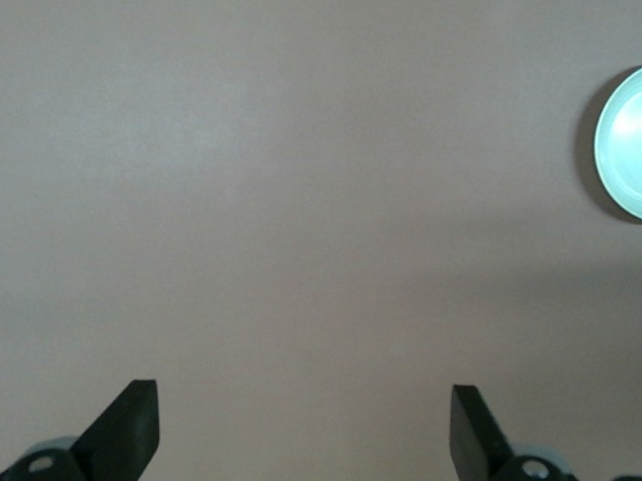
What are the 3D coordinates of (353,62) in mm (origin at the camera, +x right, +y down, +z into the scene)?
(40, -217, 596)

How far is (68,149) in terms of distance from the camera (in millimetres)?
624

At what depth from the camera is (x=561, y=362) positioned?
0.65m

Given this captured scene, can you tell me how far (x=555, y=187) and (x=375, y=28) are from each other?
0.30 metres

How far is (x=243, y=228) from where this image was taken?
632 millimetres

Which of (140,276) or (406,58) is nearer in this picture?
(406,58)

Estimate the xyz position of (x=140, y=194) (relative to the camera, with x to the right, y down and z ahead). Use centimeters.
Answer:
(-22.7, -5.9, 63.0)

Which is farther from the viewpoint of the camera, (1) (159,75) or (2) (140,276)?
(2) (140,276)

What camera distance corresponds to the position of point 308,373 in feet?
2.16

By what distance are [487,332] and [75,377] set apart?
0.54 m

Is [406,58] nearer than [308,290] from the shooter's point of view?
Yes

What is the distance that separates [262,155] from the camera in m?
0.62

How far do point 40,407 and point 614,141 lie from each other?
813mm

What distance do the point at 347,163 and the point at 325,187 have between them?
0.133ft

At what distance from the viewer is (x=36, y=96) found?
615mm

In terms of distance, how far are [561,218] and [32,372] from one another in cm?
71.6

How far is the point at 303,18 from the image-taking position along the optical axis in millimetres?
590

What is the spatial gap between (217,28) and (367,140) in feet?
0.74

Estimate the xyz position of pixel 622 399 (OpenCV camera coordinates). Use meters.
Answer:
(0.399, 0.211, 0.650)

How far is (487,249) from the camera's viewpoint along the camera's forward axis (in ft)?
2.06

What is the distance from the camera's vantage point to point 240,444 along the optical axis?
67.7cm
